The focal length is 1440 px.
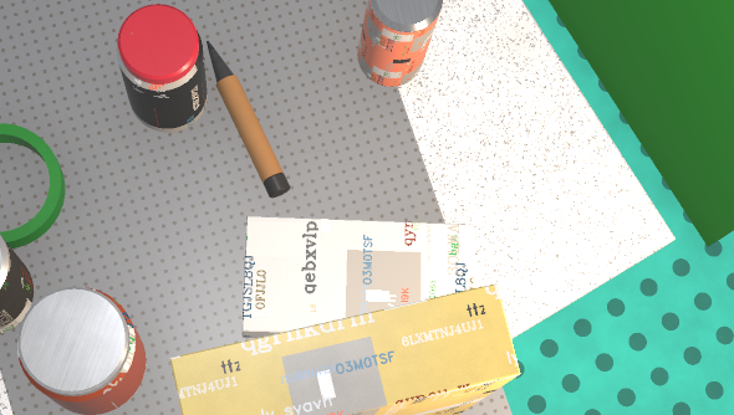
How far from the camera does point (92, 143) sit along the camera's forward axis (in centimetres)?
112.9

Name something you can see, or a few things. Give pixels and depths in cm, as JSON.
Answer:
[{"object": "box", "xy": [342, 380], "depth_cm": 79.8}, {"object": "can", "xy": [398, 22], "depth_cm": 102.9}]

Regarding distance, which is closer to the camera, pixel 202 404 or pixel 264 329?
pixel 202 404

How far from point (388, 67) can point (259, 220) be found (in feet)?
0.506

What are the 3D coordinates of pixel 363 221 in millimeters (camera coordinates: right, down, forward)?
(-2, 11, 1095)

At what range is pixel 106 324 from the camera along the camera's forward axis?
97.2 cm

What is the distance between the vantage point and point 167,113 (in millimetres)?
1082

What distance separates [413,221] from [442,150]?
0.208 ft

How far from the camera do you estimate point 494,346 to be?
2.653 feet

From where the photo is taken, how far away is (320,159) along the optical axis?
114.0cm

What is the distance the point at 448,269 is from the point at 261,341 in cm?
31.7

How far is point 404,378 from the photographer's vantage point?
2.627 ft

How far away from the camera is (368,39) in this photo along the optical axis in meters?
1.085

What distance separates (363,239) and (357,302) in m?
0.049

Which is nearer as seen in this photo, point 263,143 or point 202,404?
point 202,404

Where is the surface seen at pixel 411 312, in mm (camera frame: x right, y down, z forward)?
(25, 59, 810)

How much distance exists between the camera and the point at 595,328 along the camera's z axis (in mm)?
1755
